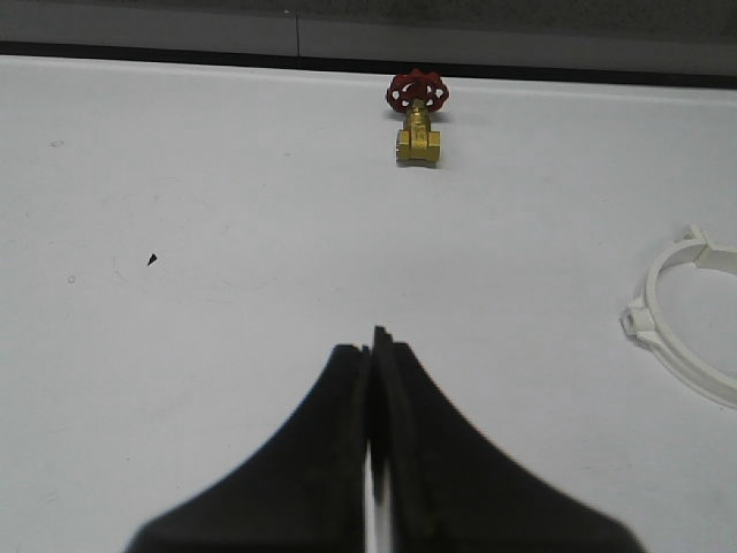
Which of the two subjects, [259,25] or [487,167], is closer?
[487,167]

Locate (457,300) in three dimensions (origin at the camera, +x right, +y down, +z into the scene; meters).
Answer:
(0.060, 0.033, 0.381)

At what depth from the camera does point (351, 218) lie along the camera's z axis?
1.389 feet

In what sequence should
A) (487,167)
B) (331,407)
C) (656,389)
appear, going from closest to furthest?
(331,407)
(656,389)
(487,167)

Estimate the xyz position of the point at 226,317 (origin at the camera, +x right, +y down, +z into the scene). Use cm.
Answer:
(-9.3, 4.3, 36.6)

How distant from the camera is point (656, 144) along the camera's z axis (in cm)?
48.8

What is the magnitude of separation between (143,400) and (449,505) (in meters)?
0.306

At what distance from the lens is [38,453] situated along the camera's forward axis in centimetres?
30.8

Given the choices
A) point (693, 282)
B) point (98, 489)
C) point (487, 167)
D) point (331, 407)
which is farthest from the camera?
point (487, 167)

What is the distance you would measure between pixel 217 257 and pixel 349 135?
16.1 centimetres

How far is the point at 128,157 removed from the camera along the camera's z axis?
1.484 feet

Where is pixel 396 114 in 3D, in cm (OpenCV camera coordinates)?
(2.4, -12.1, 50.0)

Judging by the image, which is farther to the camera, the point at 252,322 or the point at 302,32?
the point at 302,32

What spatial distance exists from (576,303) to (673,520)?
137 millimetres

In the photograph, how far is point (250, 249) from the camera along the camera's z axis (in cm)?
40.1

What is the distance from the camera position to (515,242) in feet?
1.361

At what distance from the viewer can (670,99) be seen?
52.7cm

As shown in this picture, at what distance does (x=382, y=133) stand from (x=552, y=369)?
242mm

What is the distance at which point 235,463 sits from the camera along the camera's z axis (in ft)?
1.026

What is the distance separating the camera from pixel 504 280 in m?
0.393

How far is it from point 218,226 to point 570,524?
14.89 inches

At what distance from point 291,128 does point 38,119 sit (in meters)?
0.210

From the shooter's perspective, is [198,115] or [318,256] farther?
[198,115]
